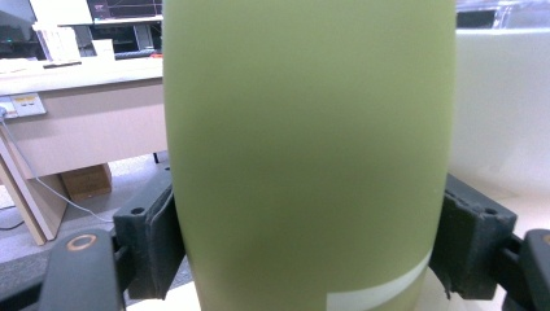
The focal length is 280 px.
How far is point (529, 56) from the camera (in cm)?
8.0
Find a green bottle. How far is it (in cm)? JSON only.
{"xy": [310, 82], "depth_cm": 4.7}
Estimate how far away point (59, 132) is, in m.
1.175
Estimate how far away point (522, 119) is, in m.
0.087
